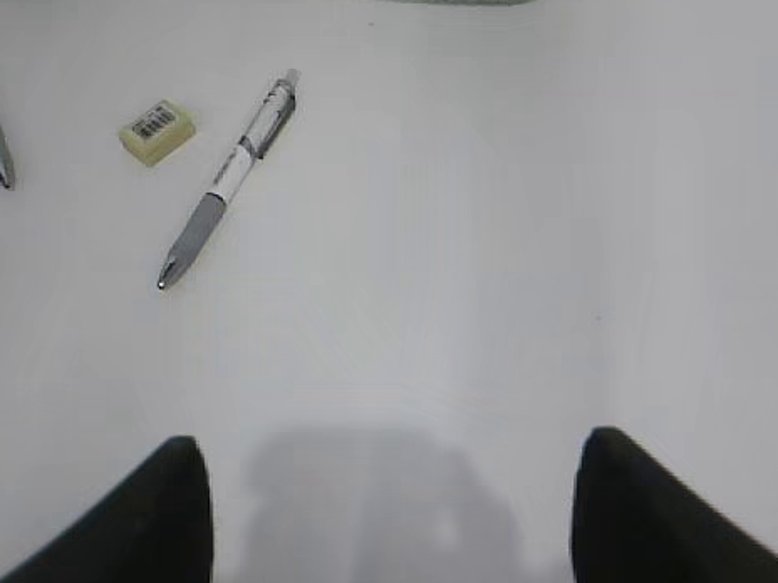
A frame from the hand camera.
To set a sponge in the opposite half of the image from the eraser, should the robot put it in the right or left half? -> right
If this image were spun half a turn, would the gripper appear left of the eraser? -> yes
